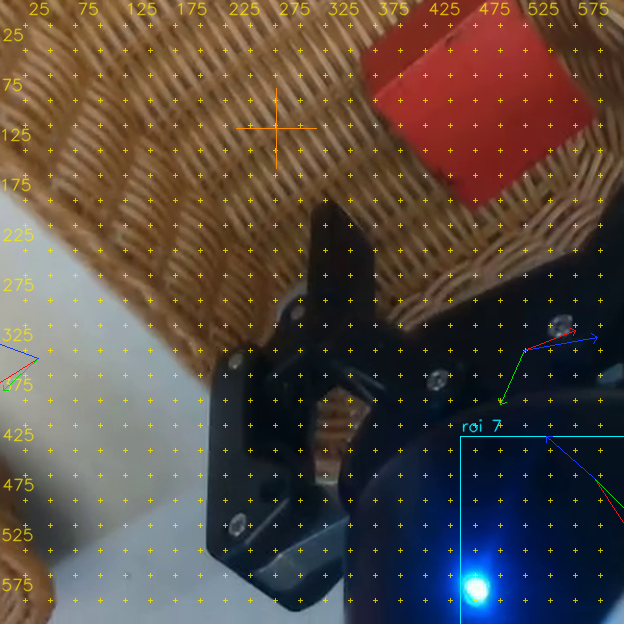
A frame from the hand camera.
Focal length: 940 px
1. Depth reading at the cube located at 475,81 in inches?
10.8
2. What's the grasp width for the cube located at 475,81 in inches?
1.9
